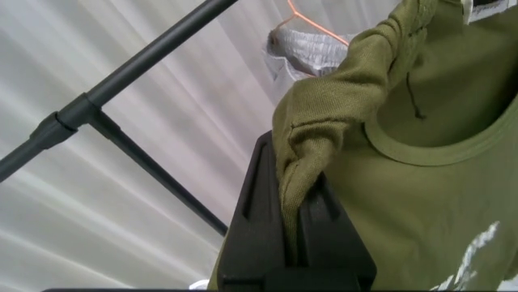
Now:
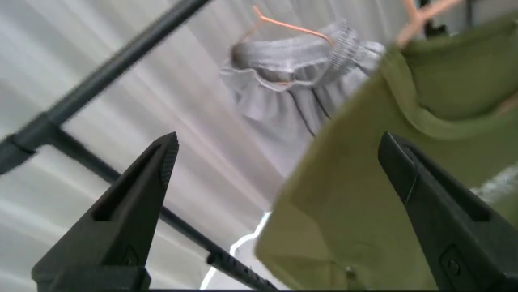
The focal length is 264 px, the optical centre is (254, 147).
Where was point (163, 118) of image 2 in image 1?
[185, 107]
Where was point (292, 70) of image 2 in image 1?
[319, 67]
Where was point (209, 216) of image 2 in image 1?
[223, 208]
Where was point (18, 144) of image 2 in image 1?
[61, 121]
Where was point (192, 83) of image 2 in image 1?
[216, 75]
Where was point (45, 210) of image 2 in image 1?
[71, 189]
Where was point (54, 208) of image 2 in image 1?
[79, 188]
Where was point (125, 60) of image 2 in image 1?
[162, 47]
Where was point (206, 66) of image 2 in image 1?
[232, 59]
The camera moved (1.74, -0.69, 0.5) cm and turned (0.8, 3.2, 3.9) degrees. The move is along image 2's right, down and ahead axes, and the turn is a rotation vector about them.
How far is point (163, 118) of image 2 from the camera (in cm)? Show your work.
Same point in image 1: (185, 107)
Lens distortion: small
With the camera's turn undone = (185, 107) rotated by (-0.8, -3.2, -3.9) degrees = (167, 115)
Disparity in x = 167 - 163 = 4 px, too small to triangulate
Depth by eye ≈ 99.2 cm
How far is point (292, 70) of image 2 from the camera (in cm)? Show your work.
Same point in image 1: (319, 67)
Lens distortion: small
With the camera's turn undone = (319, 67) rotated by (-0.8, -3.2, -3.9) degrees = (298, 68)
Disparity in x = 298 - 292 = 6 px, too small to triangulate
Depth by eye ≈ 45.7 cm
